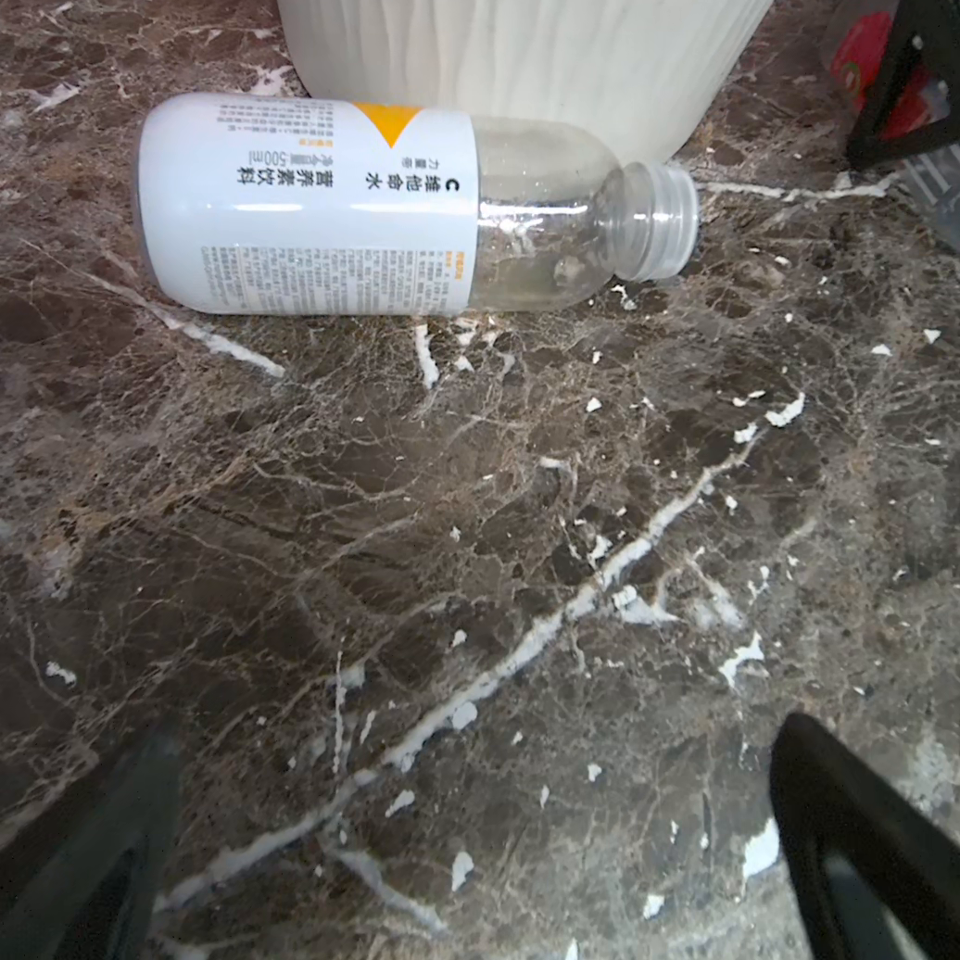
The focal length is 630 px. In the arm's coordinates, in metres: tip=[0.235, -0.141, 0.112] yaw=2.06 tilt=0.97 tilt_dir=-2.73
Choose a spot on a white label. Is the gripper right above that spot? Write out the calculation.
White label: pixel (330, 200)
Spot straight below the gripper: (423, 754)
Error right in the picture ≈ -0.036 m
Error up in the picture ≈ 0.138 m
Picture right, in the arm's axes = (cos(yaw), sin(yaw)) = (cos(2.06), sin(2.06)) = (-0.470, 0.883)
Picture up, in the arm's axes = (-sin(yaw), cos(yaw)) = (-0.883, -0.470)
Move = error right × picture right + error up × picture up = -0.036 × (-0.470, 0.883) + 0.138 × (-0.883, -0.470) = (-0.105, -0.097) m
Target = tip + move = (0.235, -0.141) + (-0.105, -0.097) = (0.130, -0.238) m
Distance to move = √((-0.105)² + (-0.097)²) = 0.143 m
Lined up (within 0.02 m)? 0.143 ≥ 0.02, so no
